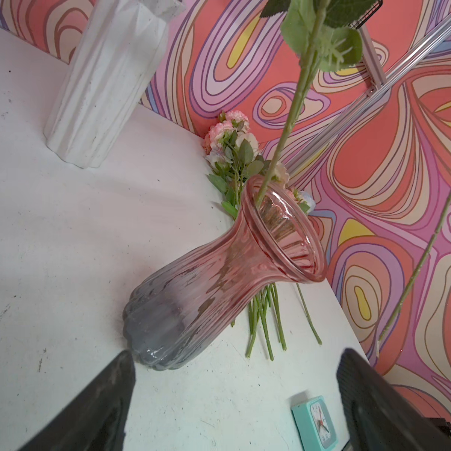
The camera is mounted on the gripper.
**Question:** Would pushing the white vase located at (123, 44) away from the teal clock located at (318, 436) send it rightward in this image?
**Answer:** No.

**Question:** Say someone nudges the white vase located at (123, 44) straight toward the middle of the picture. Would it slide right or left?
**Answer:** Right.

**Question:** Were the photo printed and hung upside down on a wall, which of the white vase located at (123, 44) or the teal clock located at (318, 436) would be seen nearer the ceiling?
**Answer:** The teal clock.

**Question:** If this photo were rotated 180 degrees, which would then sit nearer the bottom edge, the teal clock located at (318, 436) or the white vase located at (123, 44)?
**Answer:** The white vase.

